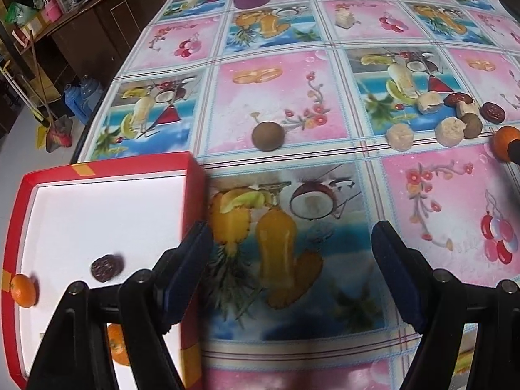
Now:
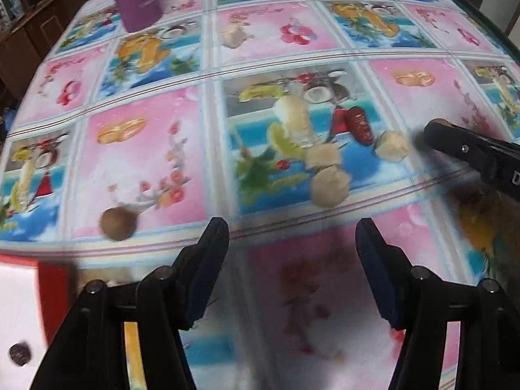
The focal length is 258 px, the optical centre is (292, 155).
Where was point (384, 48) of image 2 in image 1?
[457, 41]
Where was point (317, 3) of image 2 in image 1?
[401, 3]
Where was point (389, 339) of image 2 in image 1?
[481, 236]
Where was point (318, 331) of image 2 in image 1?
[433, 222]
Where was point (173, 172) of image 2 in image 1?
[315, 105]
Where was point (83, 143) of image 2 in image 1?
[216, 83]
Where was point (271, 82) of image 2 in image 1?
[382, 54]
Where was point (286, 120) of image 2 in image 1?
[397, 80]
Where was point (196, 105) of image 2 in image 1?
[326, 63]
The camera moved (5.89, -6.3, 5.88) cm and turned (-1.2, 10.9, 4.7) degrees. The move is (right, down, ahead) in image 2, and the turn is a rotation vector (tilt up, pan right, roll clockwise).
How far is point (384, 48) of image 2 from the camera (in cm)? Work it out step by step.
In image 1: (457, 41)
Lens distortion: too large to triangulate
Depth ≈ 25.7 cm
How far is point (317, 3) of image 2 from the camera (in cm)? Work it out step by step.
In image 1: (401, 3)
Lens distortion: too large to triangulate
Depth ≈ 31.0 cm
